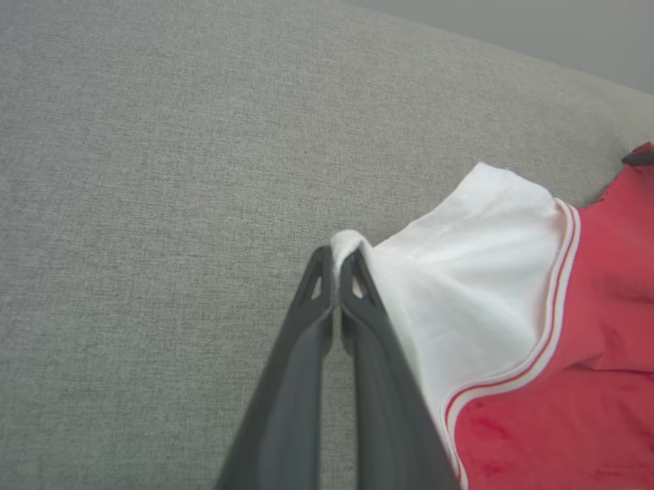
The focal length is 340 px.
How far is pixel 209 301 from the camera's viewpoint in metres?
0.17

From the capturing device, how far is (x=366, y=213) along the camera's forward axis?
0.675ft

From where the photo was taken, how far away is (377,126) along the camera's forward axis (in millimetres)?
240

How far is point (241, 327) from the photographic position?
164mm

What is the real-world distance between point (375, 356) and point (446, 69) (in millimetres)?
316

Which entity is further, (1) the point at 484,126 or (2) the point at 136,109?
(1) the point at 484,126

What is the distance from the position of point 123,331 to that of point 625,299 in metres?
0.30

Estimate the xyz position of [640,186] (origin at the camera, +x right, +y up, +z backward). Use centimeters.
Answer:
(28.3, 5.3, -29.1)

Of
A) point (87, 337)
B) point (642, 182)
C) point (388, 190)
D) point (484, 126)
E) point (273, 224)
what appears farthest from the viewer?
point (642, 182)

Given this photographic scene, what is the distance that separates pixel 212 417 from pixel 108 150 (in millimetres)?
153

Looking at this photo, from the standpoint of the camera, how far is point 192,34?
0.24m

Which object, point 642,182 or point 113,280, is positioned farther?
point 642,182

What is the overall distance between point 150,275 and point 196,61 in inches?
6.22

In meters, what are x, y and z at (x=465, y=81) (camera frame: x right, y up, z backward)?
(0.128, 0.152, -0.300)

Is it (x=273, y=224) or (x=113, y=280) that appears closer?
(x=113, y=280)

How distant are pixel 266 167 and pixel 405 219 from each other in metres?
0.09

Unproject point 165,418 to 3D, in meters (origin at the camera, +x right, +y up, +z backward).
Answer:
(-0.071, -0.076, -0.144)

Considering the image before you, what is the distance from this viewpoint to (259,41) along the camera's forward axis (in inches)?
9.90

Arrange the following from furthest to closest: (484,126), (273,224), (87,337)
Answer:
(484,126) → (273,224) → (87,337)

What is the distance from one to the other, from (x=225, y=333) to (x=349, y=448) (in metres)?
0.08

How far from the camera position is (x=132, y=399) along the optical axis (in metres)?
0.14

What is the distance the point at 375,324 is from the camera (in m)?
0.07

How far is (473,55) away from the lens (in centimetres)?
33.7
